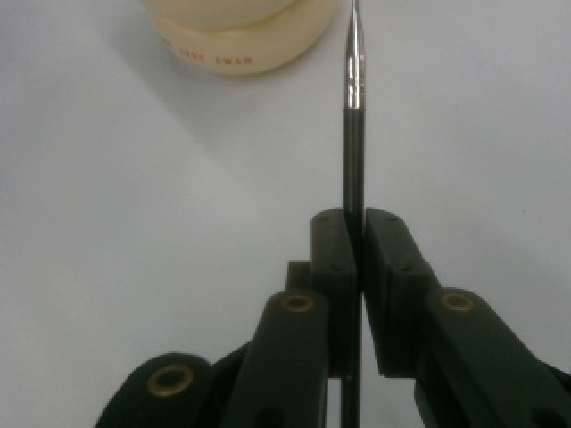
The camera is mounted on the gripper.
**Question:** Tell me which of the point at (x=377, y=304) and the point at (x=157, y=182) is more distant from the lens.
**Answer:** point at (x=157, y=182)

**Question:** Estimate how far from the lens the point at (x=248, y=109) is. Answer in centimetres. Just the number.
**Answer:** 20.7

**Question:** i need the depth for the point at (x=22, y=218)
Answer in centimetres. Just the number.
**Answer:** 21.0

**Question:** distance the point at (x=22, y=218) and the point at (x=190, y=197)
Answer in centimetres. Just the number.
**Answer:** 8.9

**Question:** Guess how far the point at (x=188, y=150) is from the lens. Answer in centimetres. Just the number.
**Answer:** 20.5

**Question:** What's the camera's distance to the point at (x=74, y=314) in centimetres? Just the number.
**Answer:** 18.9

**Question:** Need depth of the point at (x=190, y=197) from the camera. Answer in centimetres. Just the number.
**Answer:** 19.7

**Question:** Based on this photo, what's the distance between the point at (x=188, y=150) and the point at (x=74, y=314) in centimetres? Just the number.
**Answer:** 9.5

